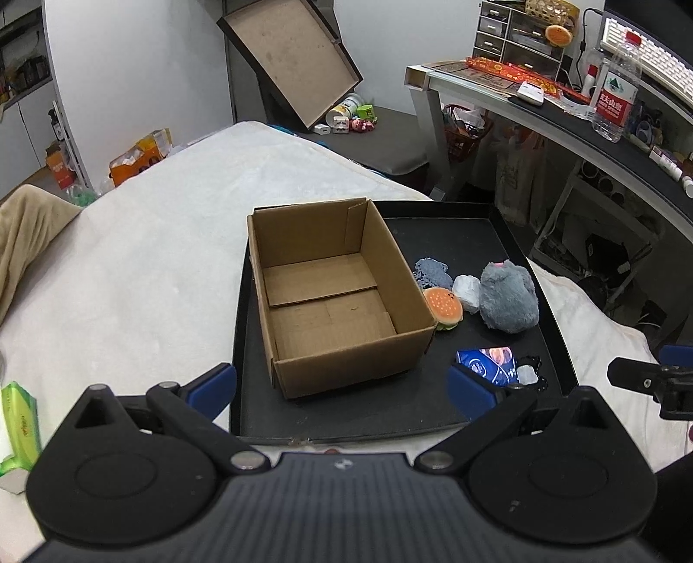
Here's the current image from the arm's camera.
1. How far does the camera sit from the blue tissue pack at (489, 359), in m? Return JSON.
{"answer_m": 0.346}
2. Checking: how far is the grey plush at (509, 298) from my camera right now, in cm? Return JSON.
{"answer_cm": 35.9}
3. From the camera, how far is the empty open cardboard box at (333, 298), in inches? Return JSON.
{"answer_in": 16.3}
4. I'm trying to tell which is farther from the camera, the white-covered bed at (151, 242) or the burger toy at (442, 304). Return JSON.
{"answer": "white-covered bed"}
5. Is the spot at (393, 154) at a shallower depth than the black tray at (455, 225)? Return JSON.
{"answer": false}
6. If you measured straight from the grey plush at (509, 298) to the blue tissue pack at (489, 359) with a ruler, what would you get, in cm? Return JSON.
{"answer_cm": 7.9}
